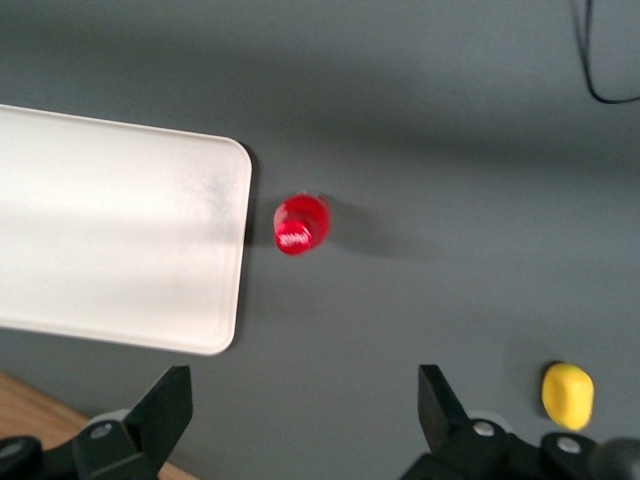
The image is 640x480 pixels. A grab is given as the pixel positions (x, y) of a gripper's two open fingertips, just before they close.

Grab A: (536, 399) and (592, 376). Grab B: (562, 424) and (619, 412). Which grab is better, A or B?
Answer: A

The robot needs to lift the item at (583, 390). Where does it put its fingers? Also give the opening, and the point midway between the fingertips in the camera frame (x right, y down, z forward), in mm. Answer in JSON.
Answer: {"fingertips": [[549, 421], [579, 361]], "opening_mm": 88, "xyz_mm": [306, 194, 487]}

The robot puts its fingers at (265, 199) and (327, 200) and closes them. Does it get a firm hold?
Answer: No

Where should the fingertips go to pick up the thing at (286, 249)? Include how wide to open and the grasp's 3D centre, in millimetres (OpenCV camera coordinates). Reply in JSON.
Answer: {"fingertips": [[263, 214], [329, 236]], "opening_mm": 55, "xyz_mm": [-22, -12, 304]}

